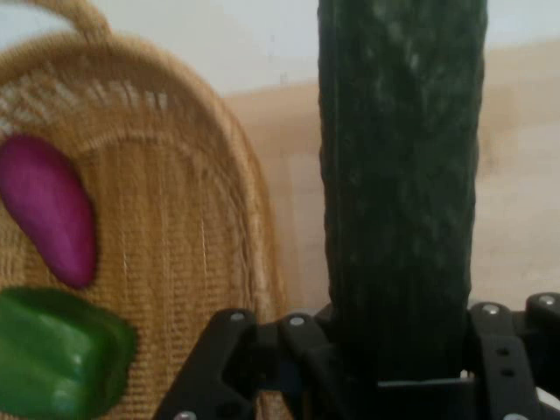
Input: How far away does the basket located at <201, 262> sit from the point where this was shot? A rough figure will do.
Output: About 13 inches.
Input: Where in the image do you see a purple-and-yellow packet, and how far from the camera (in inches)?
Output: I don't see a purple-and-yellow packet.
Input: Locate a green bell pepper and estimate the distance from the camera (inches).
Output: <58, 354>, 11 inches
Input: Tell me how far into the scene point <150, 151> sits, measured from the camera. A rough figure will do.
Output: Around 13 inches.
